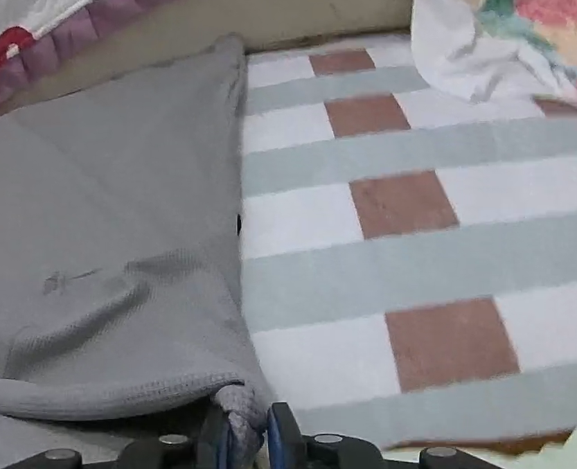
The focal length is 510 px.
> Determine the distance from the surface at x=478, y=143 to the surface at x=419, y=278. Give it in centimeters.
~17.1 centimeters
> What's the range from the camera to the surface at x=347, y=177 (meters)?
~0.421 meters
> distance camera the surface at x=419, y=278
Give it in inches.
~13.0 inches
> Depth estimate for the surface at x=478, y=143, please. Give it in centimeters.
~43.3 centimeters
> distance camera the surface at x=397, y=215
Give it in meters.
~0.378 meters
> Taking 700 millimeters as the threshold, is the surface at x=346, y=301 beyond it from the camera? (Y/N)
N
